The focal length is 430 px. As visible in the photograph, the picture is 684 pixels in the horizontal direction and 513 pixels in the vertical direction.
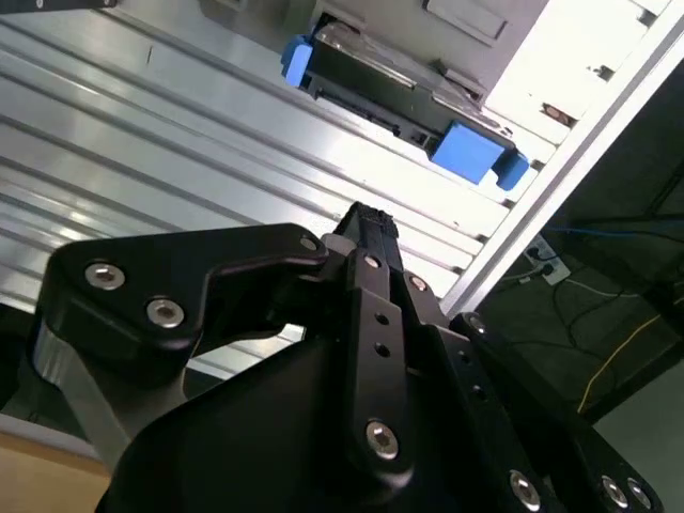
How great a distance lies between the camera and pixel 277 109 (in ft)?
1.107

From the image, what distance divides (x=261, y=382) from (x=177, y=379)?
0.015m

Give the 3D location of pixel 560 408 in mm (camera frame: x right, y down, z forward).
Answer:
(53, 38, 102)

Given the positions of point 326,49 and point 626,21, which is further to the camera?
point 626,21

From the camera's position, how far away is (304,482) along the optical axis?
0.062 meters

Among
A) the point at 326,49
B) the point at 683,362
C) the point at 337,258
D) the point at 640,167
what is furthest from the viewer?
the point at 683,362

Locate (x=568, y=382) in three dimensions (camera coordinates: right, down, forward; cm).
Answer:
(87.8, 49.7, 162.0)

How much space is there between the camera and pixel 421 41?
0.298 metres

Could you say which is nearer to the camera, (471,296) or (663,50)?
(663,50)

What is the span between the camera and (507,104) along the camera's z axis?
328 millimetres

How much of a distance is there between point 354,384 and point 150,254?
0.154 feet

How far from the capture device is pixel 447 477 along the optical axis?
2.90 inches

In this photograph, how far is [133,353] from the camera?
0.221 feet

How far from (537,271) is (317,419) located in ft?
4.662

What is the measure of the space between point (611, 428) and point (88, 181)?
1928 millimetres

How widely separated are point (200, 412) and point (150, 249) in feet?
0.118

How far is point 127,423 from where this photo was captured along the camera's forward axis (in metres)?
0.064

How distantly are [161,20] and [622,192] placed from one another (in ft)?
4.260

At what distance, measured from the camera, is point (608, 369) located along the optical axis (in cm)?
157.5

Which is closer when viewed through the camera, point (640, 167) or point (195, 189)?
point (195, 189)

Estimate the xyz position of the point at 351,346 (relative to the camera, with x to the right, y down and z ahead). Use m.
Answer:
(0.002, 0.018, 0.084)

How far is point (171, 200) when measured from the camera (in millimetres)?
383

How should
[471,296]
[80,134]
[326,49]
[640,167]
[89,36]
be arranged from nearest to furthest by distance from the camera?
1. [326,49]
2. [89,36]
3. [80,134]
4. [471,296]
5. [640,167]
